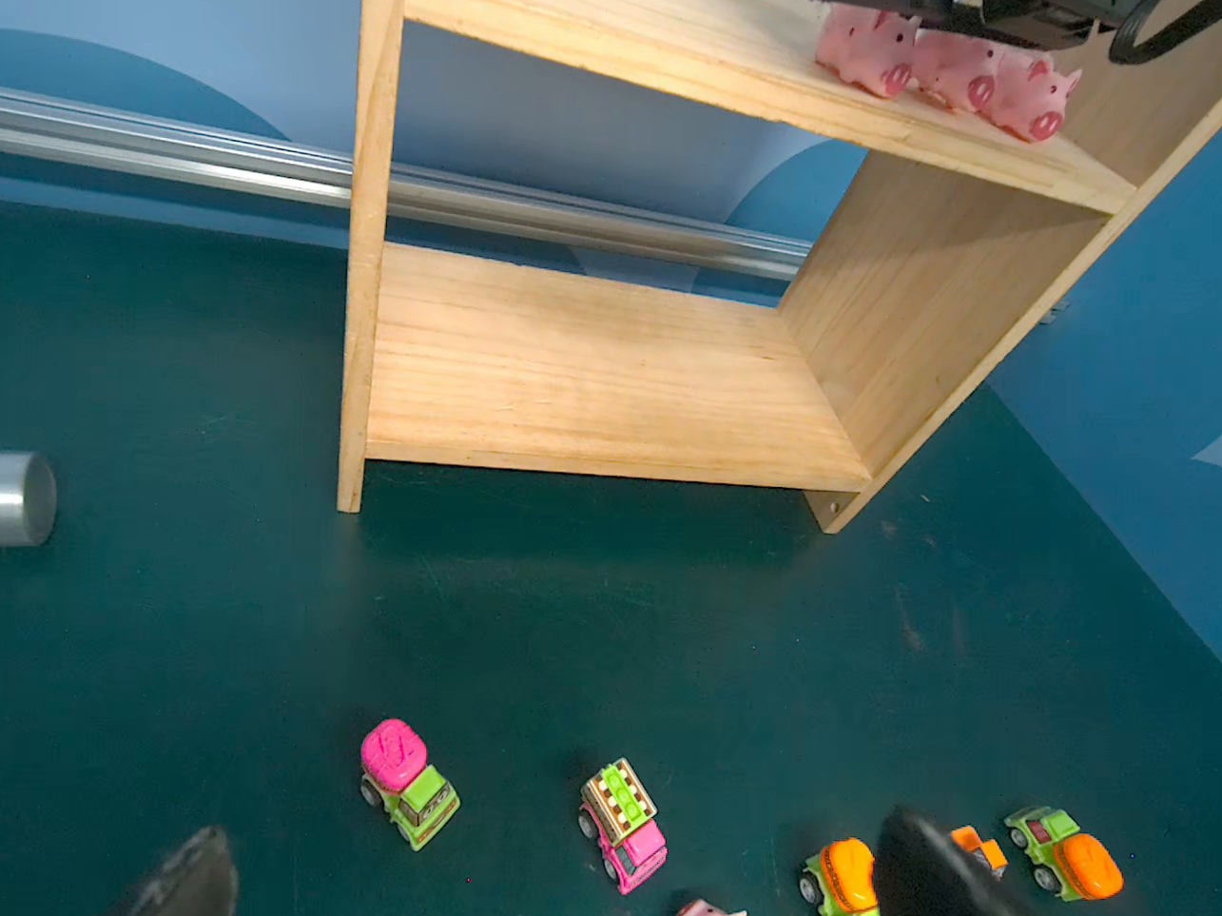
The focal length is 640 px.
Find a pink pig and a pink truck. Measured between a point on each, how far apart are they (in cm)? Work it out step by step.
Pink pig: pixel (863, 45), depth: about 28.0 cm
Pink truck: pixel (616, 817), depth: about 31.1 cm
Difference across the image: about 34.7 cm
Depth difference = 31.1 - 28.0 = 3.1 cm
Straight-line distance = sqrt(difference across the image^2 + depth difference^2) = sqrt(34.7^2 + 3.1^2) = 34.8 cm
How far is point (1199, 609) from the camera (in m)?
0.628
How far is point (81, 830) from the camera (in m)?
0.274
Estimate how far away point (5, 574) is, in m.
0.327
